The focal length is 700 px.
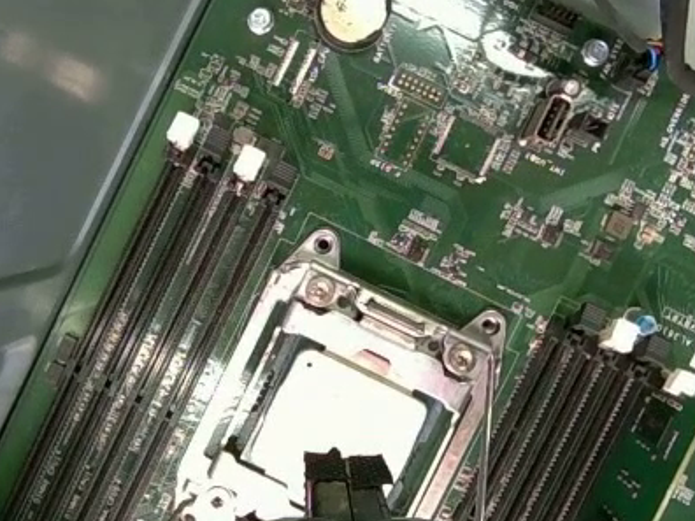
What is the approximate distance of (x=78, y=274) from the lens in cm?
21.1

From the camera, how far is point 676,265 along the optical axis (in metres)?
0.22

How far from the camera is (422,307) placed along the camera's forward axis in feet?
0.70

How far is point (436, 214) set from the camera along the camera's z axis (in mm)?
211

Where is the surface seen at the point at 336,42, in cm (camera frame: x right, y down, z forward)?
(-0.3, -6.5, 20.3)

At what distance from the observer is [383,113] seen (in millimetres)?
207

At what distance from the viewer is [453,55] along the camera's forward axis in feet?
0.68

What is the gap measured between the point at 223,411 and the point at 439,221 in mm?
86

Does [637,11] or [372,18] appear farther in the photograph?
[637,11]

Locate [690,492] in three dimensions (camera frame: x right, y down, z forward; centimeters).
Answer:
(10.4, 7.0, 22.2)

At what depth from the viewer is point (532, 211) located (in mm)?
212

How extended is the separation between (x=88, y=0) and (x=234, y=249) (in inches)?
3.59

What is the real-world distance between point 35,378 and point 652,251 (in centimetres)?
19.1

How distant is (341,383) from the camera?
8.08 inches

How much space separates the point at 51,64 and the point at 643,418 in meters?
0.18

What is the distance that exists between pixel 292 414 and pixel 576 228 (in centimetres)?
10.1

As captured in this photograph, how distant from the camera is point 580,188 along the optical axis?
0.21m

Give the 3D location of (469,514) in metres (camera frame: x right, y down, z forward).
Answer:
(0.036, 0.076, 0.216)

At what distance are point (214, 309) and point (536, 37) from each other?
0.13 meters
